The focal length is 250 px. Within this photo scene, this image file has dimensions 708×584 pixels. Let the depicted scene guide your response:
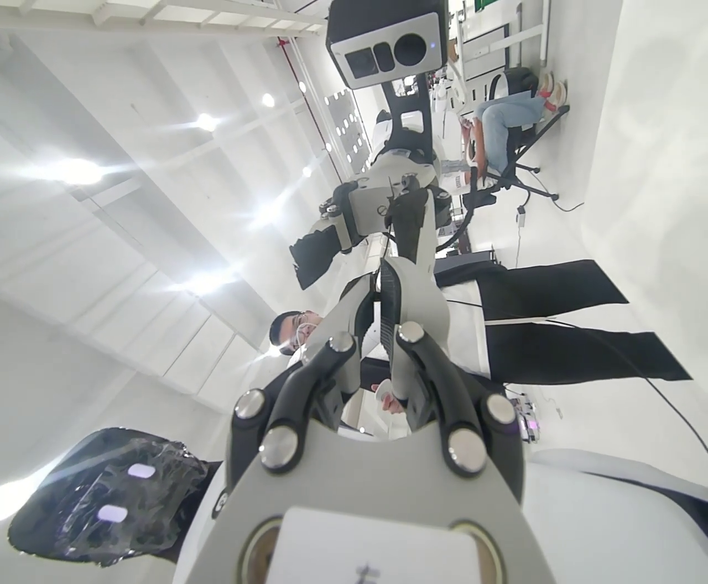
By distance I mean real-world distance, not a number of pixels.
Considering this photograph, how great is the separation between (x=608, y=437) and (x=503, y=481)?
8.748 feet

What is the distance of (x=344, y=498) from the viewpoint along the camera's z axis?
0.050 m

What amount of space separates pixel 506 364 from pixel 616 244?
0.522m

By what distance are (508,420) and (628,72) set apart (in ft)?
1.418

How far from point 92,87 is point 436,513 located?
5.361 metres

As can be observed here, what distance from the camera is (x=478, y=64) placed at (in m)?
2.528

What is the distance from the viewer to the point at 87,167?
3128mm

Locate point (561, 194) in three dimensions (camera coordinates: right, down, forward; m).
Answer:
(1.500, -0.634, 1.979)

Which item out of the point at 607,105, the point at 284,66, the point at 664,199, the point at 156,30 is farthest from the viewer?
the point at 284,66

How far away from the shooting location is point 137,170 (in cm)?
351.0

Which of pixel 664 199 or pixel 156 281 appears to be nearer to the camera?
pixel 664 199

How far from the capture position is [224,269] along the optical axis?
427.0 centimetres

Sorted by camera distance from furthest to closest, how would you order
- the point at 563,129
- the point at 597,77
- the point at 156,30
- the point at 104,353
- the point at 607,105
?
the point at 156,30
the point at 104,353
the point at 563,129
the point at 597,77
the point at 607,105

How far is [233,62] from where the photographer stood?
4.589 m

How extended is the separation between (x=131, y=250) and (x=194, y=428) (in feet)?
9.079

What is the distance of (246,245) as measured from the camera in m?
4.608

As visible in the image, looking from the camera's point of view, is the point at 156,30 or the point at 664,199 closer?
the point at 664,199

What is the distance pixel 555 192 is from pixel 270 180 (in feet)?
15.950

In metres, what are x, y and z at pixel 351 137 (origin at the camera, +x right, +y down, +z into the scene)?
(-0.632, -3.611, 6.524)

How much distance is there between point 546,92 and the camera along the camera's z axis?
194.1 centimetres

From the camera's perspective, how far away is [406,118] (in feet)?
0.692

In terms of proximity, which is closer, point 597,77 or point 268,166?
point 597,77

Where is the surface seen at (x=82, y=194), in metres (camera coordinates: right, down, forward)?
(-3.691, -0.987, 3.097)
